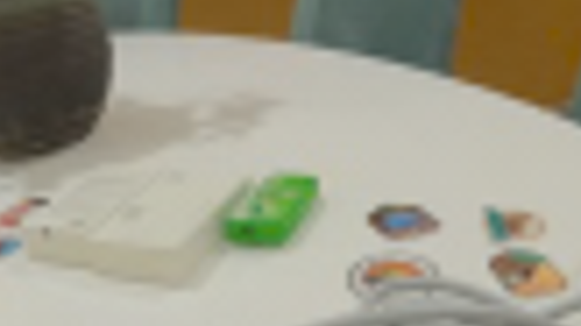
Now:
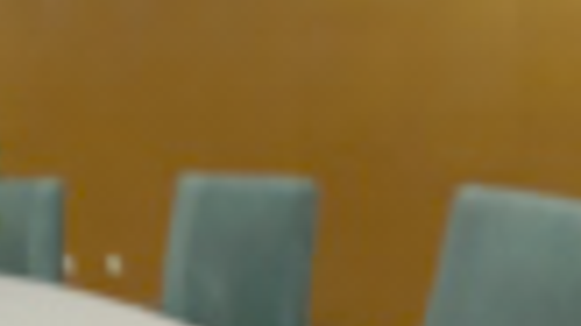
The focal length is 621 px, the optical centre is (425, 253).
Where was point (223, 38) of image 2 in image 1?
out of view
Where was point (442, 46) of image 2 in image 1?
out of view
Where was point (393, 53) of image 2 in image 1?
out of view
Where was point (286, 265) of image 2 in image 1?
[431, 13]
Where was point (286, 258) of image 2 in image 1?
[432, 5]
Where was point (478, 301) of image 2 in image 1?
out of view
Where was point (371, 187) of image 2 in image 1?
out of view
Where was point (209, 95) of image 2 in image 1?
out of view
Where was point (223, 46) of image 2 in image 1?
out of view
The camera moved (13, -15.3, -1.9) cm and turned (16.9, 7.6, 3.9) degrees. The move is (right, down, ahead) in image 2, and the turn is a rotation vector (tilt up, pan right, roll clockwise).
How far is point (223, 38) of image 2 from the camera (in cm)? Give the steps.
In image 1: out of view, so can't triangulate
Depth ~ 283.3 cm
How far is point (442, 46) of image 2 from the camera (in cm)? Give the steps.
In image 1: out of view, so can't triangulate
Depth ~ 243.0 cm
